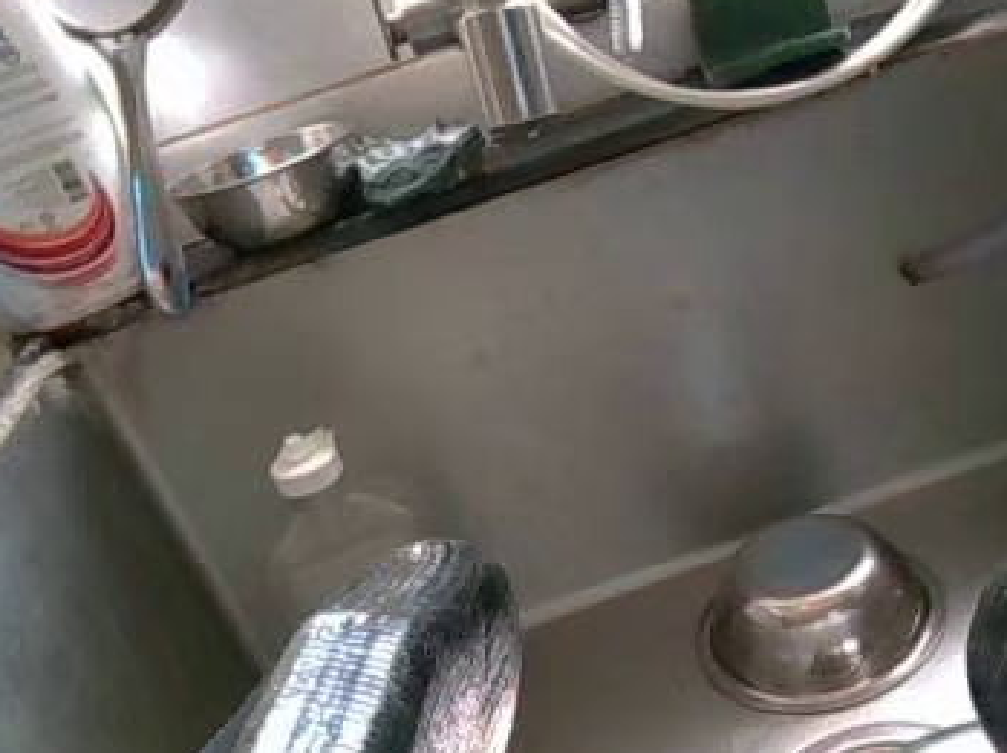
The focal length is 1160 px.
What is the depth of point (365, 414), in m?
0.552
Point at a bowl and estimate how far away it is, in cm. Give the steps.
Pixel: (272, 191)
Endpoints: (193, 221), (348, 164)
Span in pixels = √((348 − 193)² + (221 − 164)²) = 165 px
Physical span ≈ 7.2 cm
Distance from the camera = focal length × physical span / span in pixels = 1160 × 7.2 / 165 = 50.6 cm
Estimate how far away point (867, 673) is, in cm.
52.9
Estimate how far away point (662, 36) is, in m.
0.545
